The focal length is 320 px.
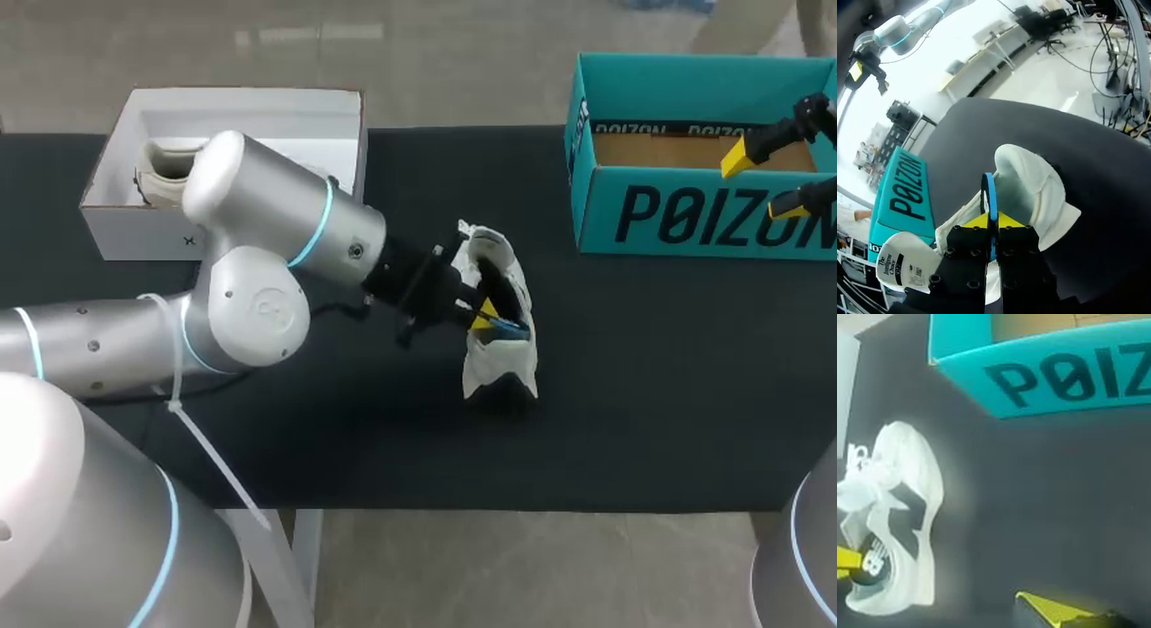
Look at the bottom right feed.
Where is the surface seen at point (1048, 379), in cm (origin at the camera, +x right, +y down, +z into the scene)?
(6.4, -9.8, 33.8)

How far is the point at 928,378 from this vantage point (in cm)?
53.2

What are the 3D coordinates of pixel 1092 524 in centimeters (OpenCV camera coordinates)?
(12.1, 6.1, 36.6)

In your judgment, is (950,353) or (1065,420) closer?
(950,353)

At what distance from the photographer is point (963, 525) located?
1.439 feet

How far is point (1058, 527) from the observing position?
0.383 m

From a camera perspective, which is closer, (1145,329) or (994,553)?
(1145,329)

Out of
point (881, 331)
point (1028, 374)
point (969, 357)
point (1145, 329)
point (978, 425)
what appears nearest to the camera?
point (1145, 329)

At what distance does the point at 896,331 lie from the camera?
60.2 cm

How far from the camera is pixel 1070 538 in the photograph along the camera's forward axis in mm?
374

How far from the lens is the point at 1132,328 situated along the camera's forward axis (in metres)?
0.240

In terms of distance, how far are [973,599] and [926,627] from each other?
3.55 inches

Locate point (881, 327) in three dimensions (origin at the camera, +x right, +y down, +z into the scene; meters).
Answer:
(-0.233, -0.327, 0.630)

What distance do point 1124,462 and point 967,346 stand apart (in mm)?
246

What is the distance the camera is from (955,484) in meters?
0.460

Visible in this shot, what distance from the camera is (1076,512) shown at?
37.9 cm

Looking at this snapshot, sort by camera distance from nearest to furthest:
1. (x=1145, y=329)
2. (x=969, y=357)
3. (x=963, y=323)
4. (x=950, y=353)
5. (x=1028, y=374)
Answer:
(x=1145, y=329) < (x=969, y=357) < (x=1028, y=374) < (x=950, y=353) < (x=963, y=323)

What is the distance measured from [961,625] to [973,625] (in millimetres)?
19

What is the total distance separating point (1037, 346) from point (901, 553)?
29.2 centimetres

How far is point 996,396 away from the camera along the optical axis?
386 millimetres

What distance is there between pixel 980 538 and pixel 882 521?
5.23 inches

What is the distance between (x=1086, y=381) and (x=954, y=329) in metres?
0.173

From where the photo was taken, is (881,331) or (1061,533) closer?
(1061,533)
